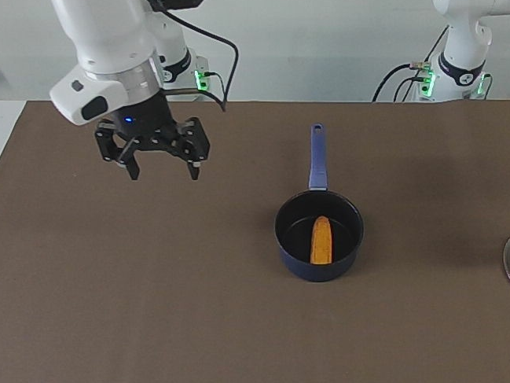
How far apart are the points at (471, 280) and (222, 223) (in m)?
0.519
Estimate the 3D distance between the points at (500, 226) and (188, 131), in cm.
69.9
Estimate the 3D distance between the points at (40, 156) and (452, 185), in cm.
95.6
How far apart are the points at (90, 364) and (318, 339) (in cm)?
40.4
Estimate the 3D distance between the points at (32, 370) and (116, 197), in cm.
37.6
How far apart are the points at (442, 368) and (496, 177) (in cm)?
46.5
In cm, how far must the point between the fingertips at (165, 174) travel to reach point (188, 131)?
11.6
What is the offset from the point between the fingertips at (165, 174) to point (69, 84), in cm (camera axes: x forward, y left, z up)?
-17.3, 6.1, 9.9
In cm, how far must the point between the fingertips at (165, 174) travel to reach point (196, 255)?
29.4
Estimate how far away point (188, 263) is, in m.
0.968
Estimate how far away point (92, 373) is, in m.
0.840
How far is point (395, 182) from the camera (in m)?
1.099
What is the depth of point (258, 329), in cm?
88.8
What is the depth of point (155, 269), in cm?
96.0
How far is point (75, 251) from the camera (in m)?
0.978
